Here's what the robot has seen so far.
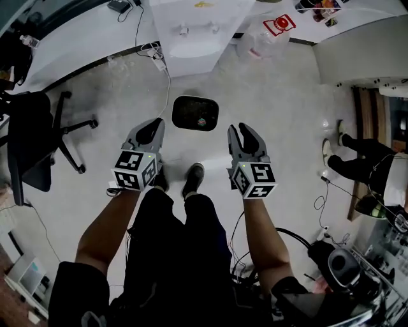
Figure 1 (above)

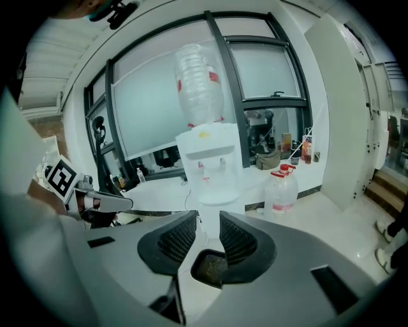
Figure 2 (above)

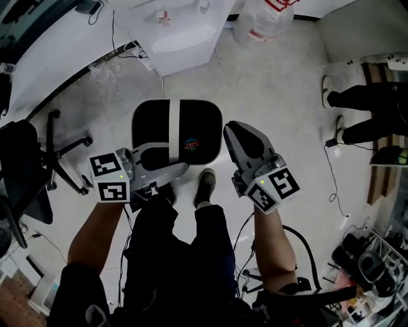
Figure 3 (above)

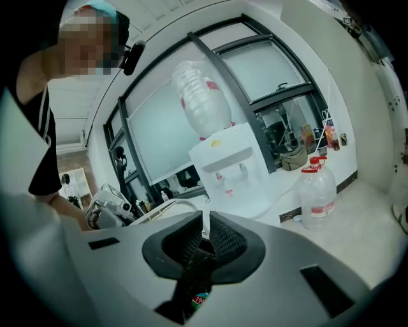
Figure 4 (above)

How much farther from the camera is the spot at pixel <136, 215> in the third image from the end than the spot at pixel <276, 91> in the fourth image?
42.1cm
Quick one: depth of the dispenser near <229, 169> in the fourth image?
44.5cm
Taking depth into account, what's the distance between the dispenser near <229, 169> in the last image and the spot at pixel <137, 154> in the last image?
158.4cm
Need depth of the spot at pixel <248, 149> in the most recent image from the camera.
37.4cm
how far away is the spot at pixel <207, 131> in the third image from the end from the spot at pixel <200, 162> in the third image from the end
15.5cm
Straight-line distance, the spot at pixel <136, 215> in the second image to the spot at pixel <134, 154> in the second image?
90.0cm
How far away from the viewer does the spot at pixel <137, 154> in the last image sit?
139.9cm
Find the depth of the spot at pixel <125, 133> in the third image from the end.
113.2cm
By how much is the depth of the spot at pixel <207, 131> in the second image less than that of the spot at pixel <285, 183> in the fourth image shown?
19.8cm
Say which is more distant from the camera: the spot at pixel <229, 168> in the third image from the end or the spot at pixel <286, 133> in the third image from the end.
The spot at pixel <286, 133> in the third image from the end
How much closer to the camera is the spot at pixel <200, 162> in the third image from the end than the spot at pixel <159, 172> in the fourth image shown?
90.4cm
